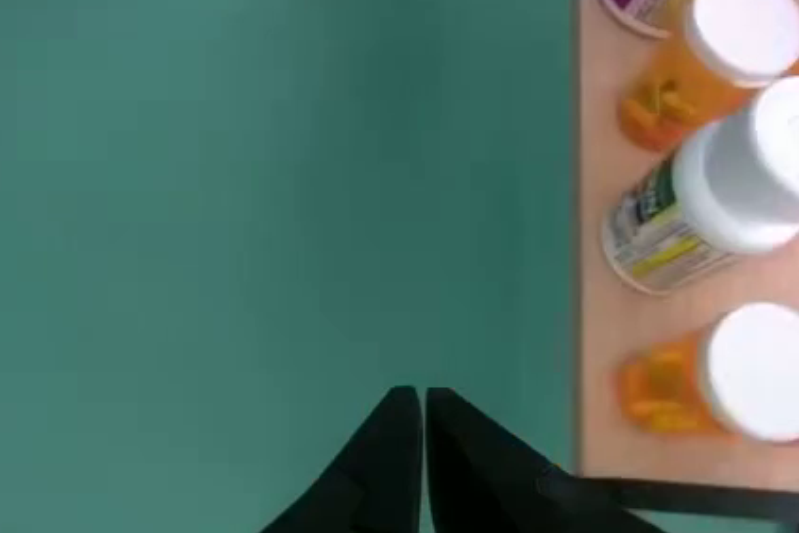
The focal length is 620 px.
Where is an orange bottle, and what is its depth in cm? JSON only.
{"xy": [739, 382], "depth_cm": 19.4}
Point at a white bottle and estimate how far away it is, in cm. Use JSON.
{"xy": [777, 165], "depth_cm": 17.9}
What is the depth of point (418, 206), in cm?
42.3
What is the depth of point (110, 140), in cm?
40.5
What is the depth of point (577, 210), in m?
0.279
